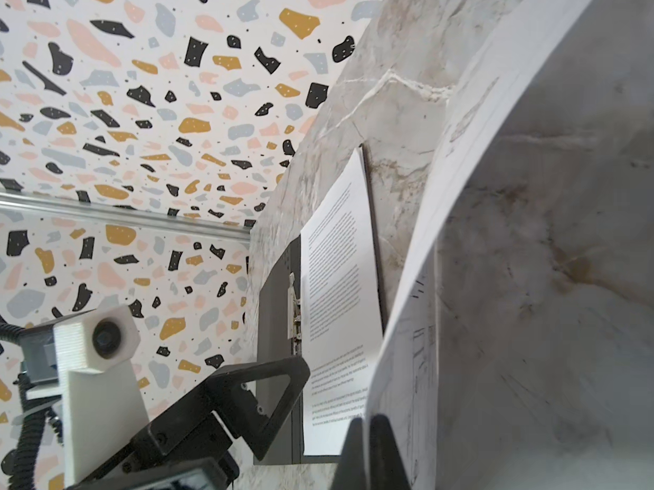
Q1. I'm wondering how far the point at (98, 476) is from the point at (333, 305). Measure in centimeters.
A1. 26.5 cm

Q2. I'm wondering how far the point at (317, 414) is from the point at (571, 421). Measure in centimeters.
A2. 32.1 cm

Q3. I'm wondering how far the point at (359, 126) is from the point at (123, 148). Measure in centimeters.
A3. 53.8 cm

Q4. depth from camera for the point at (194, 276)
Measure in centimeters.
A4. 98.7 cm

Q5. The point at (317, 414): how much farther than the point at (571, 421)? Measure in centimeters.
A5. 27.4 cm

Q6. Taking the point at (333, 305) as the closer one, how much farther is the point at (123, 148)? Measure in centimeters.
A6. 31.5 cm

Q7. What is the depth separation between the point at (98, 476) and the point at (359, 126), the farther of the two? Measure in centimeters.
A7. 23.2 cm

